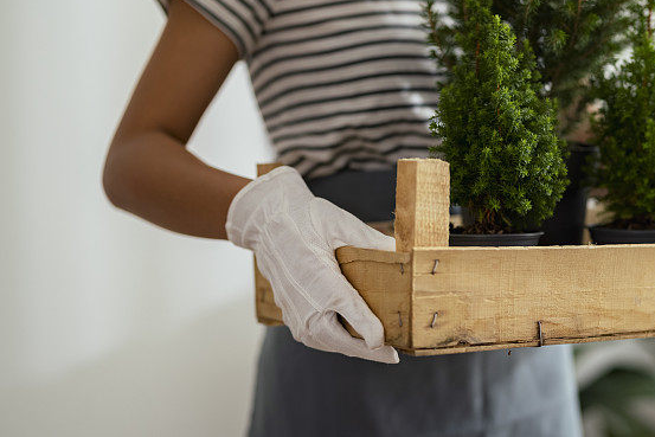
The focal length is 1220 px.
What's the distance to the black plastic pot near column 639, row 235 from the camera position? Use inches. Close to 44.7 inches.
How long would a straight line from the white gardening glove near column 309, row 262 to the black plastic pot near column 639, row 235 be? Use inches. Straight line: 12.1 inches.
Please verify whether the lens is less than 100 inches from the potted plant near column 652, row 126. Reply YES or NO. YES
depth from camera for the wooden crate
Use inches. The wooden crate sits about 41.8 inches away.
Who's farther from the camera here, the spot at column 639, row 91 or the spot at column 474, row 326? The spot at column 639, row 91, it's more distant.
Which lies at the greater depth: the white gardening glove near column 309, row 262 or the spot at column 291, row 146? I'd go with the spot at column 291, row 146.
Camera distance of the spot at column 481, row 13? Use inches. It's roughly 42.3 inches from the lens.
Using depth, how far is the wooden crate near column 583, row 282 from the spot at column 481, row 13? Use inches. Close to 9.9 inches.
